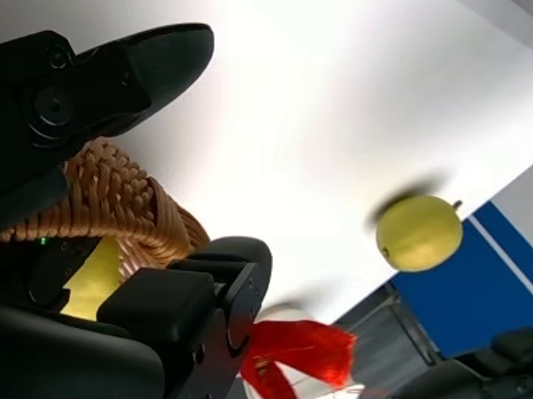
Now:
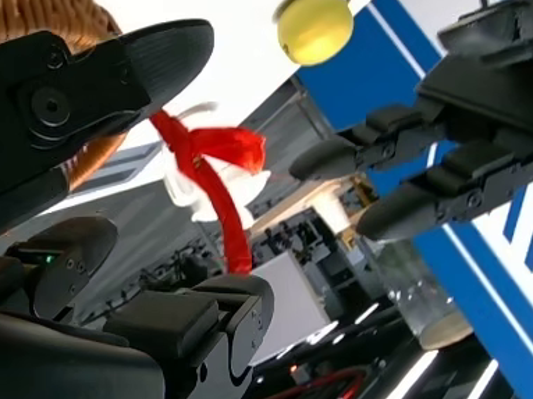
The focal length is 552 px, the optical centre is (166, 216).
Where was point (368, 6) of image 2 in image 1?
[471, 220]
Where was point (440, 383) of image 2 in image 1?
out of view
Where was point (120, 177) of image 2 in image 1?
hidden
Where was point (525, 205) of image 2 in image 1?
out of view
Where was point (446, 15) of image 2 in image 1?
out of view
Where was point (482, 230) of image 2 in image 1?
out of view
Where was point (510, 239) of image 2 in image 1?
out of view
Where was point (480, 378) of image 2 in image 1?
out of view
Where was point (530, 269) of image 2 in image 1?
out of view
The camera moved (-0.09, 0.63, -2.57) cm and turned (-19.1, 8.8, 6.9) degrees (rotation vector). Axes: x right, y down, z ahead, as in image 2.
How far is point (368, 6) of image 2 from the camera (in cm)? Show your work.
In image 1: (471, 220)
Lens distortion: small
Without the rotation = (471, 220) rotated by (19.1, -8.8, -6.9) degrees = (370, 3)
Disparity in y = 3 - 6 = -3 px, too small to triangulate
Depth by eye ~ 118.7 cm
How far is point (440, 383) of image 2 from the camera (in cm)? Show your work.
In image 1: out of view, so can't triangulate
Depth by eye ~ 484.5 cm
